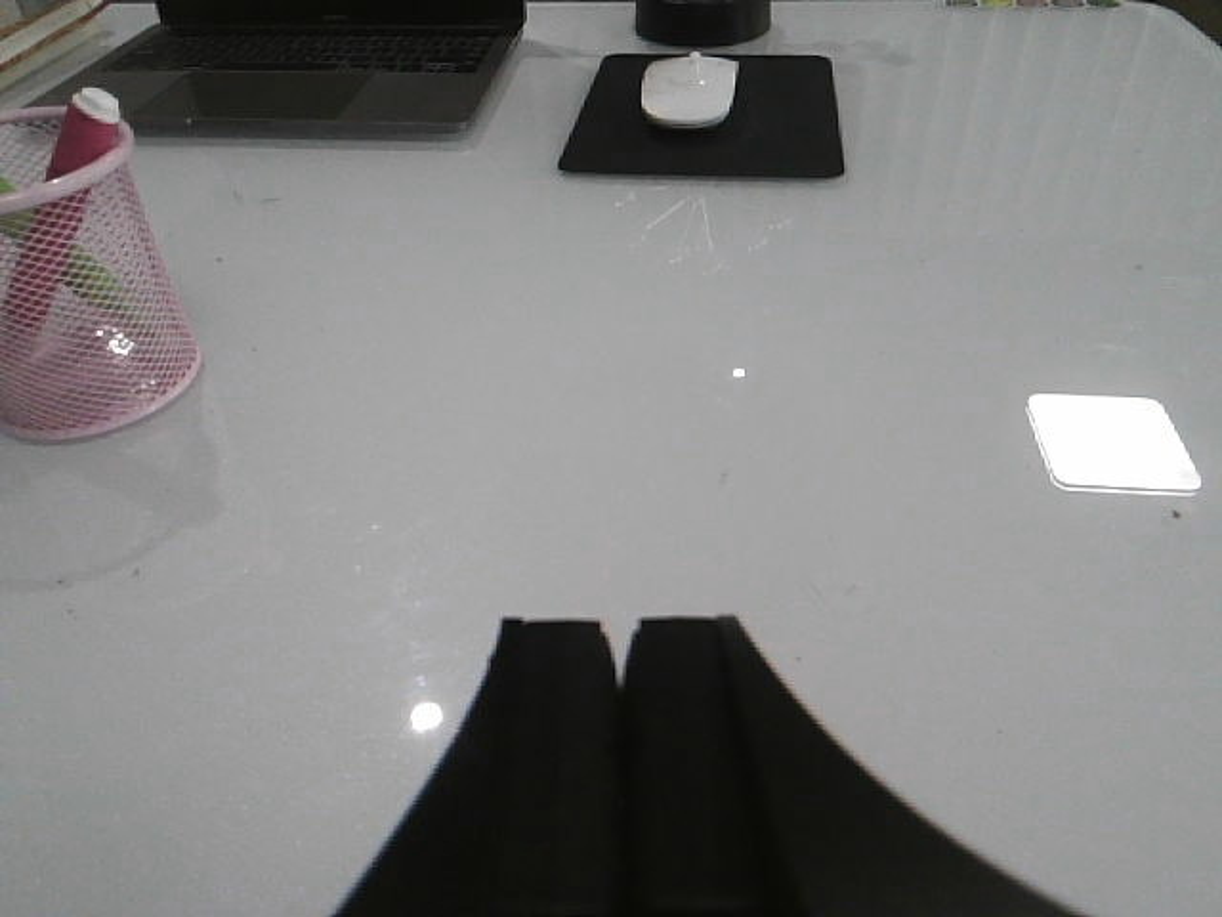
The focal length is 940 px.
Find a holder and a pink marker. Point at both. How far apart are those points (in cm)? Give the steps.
Holder: at (84, 325), depth ≈ 34.6 cm
Pink marker: at (86, 134), depth ≈ 32.5 cm
Difference in the image plane ≈ 6.4 cm
Depth difference = 34.6 - 32.5 = 2.1 cm
Straight-line distance = √(difference in the image plane² + depth difference²) = √(6.4² + 2.1²) = 6.7 cm
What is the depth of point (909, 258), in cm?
45.8
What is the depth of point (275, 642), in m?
0.289
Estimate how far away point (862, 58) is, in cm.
68.9
